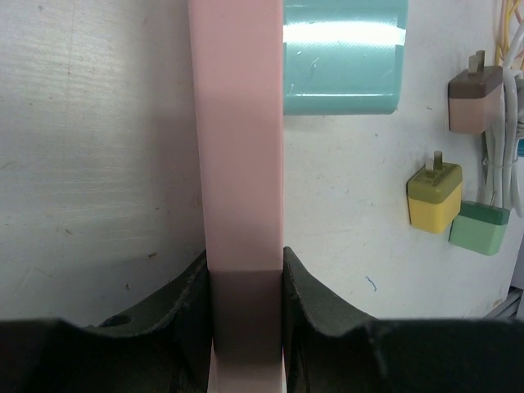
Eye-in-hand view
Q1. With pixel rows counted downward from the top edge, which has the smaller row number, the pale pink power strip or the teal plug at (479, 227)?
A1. the pale pink power strip

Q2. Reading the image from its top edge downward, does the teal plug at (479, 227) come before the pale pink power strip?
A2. no

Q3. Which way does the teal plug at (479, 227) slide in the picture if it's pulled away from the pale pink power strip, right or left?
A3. right

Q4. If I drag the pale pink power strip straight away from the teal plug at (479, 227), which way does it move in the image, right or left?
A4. left

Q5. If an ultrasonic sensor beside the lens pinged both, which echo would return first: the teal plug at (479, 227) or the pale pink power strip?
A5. the pale pink power strip

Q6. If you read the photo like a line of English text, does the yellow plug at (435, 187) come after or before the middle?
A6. after

